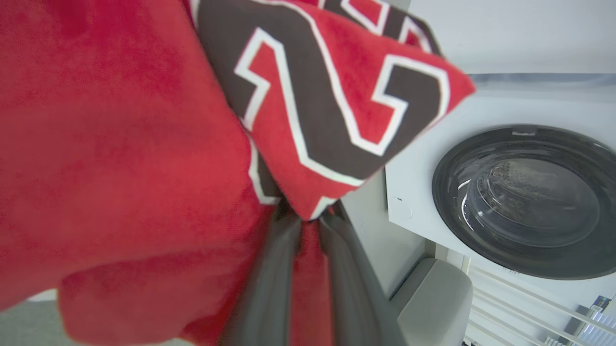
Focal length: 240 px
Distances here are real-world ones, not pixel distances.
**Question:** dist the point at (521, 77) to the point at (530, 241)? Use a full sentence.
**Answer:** A straight line from the point at (521, 77) to the point at (530, 241) would be 46.7 centimetres long.

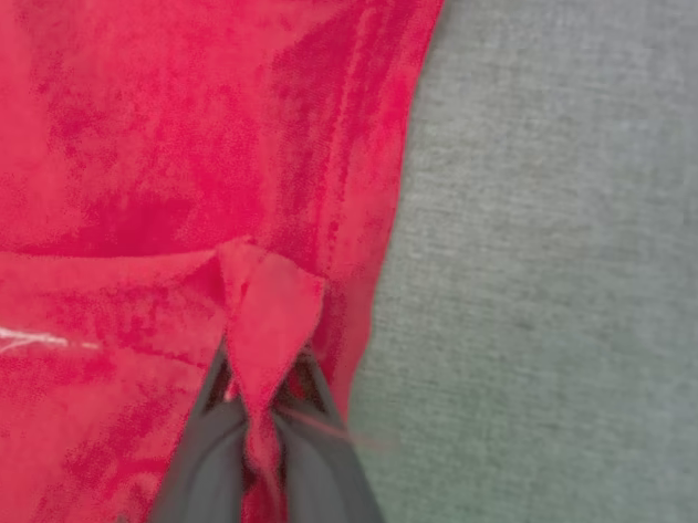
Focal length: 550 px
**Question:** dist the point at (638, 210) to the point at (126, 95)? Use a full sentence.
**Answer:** A straight line from the point at (638, 210) to the point at (126, 95) would be 12.3 centimetres long.

